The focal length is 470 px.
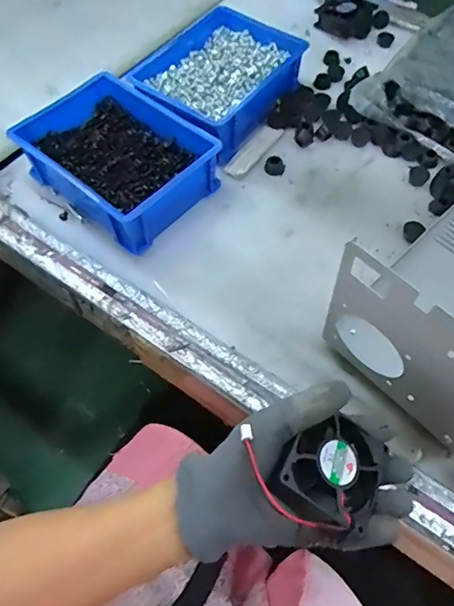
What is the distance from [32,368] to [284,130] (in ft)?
3.420

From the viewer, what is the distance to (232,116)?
546 millimetres

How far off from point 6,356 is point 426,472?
47.57 inches

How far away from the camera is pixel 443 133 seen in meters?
0.566

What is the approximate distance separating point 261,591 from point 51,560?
27.4 centimetres

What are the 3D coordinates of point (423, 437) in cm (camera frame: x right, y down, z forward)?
(17.6, 12.0, 41.4)

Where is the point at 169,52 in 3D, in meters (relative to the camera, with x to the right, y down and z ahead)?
(-0.074, -0.323, 0.620)

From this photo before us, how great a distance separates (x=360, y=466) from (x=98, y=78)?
0.507m

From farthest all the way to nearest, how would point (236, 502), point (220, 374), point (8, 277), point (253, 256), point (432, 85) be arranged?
point (8, 277)
point (432, 85)
point (253, 256)
point (220, 374)
point (236, 502)

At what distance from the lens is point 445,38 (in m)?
0.638

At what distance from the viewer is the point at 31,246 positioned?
20.58 inches

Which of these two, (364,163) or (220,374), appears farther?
(364,163)

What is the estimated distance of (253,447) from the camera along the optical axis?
31.0 cm

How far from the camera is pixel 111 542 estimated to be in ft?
1.007

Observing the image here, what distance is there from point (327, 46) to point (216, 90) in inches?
8.85

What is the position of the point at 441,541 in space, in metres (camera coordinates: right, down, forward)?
(0.173, 0.192, 0.372)

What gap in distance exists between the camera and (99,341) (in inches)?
52.42

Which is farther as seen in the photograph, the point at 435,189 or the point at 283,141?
the point at 283,141

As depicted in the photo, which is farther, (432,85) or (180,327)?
(432,85)

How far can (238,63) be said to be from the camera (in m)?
0.628

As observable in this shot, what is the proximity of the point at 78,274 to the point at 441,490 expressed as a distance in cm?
40.3

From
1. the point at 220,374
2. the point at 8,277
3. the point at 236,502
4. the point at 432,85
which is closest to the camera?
the point at 236,502

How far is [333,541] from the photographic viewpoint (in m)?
0.325
